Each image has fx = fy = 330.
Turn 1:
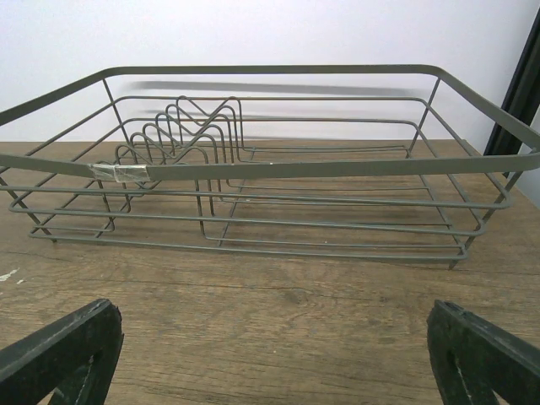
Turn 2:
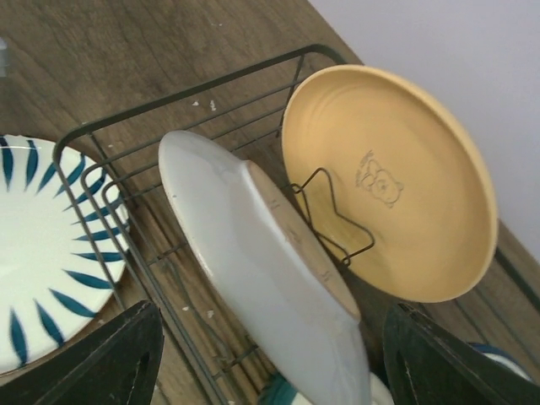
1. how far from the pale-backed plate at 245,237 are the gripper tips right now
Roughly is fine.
5 centimetres
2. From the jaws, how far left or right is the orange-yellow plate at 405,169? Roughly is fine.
10 centimetres to the right
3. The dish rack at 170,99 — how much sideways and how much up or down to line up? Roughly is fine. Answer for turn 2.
8 centimetres to the left, 4 centimetres up
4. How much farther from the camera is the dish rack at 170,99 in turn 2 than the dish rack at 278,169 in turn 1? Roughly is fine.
5 centimetres
